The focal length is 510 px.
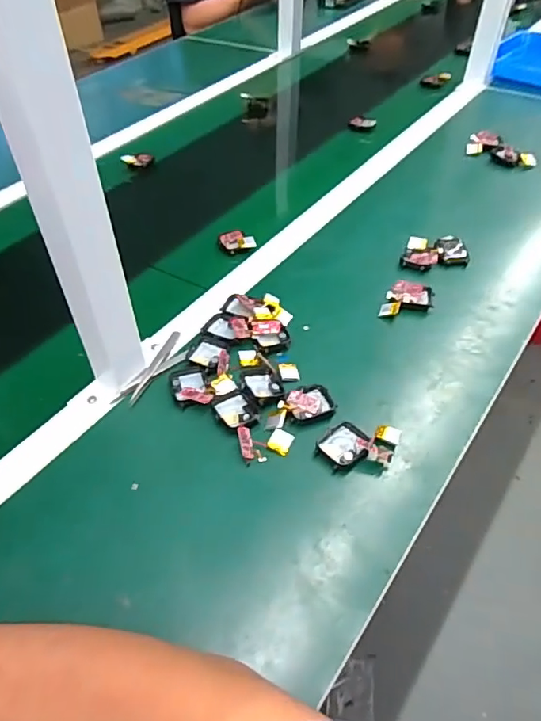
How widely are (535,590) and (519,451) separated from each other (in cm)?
32.6

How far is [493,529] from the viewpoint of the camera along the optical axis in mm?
1188

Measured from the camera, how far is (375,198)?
31.81 inches

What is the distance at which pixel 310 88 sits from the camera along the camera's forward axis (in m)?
2.409

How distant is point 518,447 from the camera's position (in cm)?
128.0

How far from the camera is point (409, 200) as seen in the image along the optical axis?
0.843m

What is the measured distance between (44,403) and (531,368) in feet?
4.420

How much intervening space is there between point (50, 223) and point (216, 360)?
0.682ft

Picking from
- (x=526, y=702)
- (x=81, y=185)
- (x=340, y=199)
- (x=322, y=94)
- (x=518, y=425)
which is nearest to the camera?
(x=81, y=185)

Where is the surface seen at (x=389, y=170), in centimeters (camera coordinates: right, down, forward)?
(18.3, -29.4, 85.0)

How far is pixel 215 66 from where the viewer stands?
5.239ft

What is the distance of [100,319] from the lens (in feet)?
1.426

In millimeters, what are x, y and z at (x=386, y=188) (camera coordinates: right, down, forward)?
(176, -260, 830)

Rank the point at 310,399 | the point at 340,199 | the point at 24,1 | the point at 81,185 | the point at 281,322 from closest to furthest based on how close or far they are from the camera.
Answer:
the point at 24,1 < the point at 81,185 < the point at 310,399 < the point at 281,322 < the point at 340,199

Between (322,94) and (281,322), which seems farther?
(322,94)

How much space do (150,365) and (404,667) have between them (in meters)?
0.804

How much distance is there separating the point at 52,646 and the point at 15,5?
36.5 centimetres

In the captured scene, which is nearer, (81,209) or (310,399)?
(81,209)

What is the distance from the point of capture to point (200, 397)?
48.1 centimetres

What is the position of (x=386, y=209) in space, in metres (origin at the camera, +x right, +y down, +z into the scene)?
(0.172, -0.223, 0.806)

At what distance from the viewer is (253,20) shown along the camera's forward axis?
1504mm

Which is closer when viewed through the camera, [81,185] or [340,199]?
[81,185]

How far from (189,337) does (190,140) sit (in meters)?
0.507
